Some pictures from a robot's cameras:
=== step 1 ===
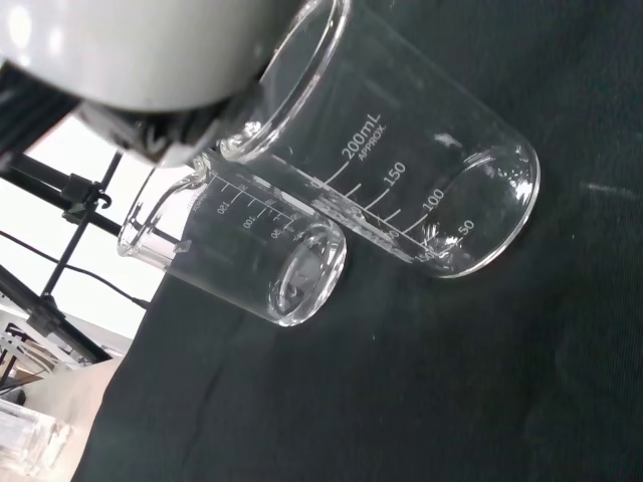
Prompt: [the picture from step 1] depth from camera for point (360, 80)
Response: about 18.1 cm

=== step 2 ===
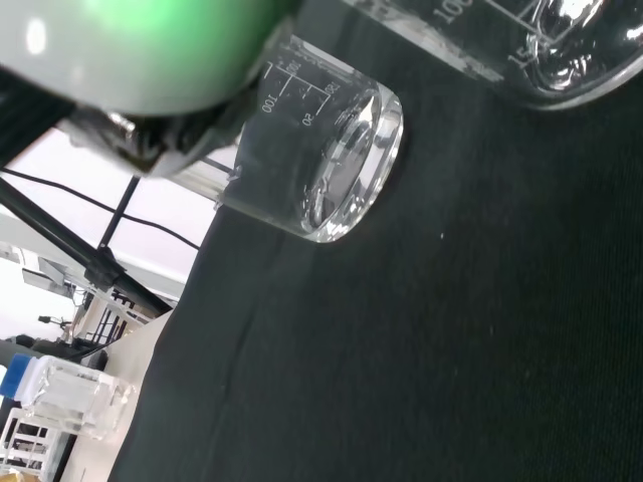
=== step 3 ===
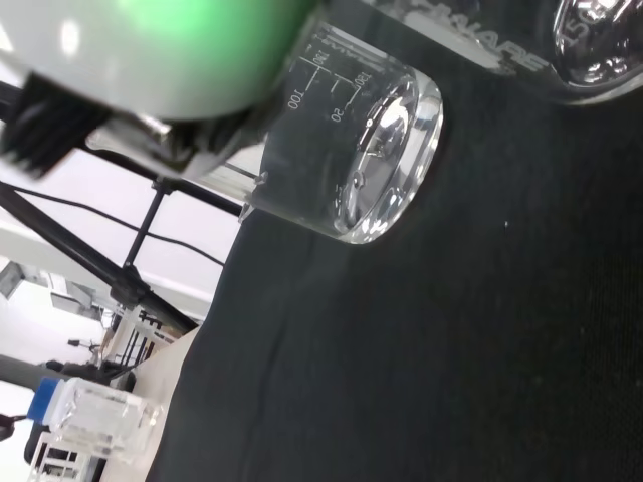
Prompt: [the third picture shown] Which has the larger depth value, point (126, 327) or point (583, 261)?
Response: point (126, 327)

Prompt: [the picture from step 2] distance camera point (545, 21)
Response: about 10.7 cm

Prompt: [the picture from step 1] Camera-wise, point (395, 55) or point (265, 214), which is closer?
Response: point (395, 55)

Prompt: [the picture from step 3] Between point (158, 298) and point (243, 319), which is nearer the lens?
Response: point (243, 319)

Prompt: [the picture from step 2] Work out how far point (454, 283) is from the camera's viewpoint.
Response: about 14.1 cm

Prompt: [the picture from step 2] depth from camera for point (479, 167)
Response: about 15.1 cm

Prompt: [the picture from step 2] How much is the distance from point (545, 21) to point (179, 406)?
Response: about 29.2 cm

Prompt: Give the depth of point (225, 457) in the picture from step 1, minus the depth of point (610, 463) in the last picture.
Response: 22.6 cm

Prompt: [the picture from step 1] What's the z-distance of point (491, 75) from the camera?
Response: about 27.7 cm

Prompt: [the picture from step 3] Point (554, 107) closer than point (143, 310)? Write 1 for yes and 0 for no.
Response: 1

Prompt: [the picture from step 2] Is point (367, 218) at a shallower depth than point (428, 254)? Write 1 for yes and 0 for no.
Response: 0

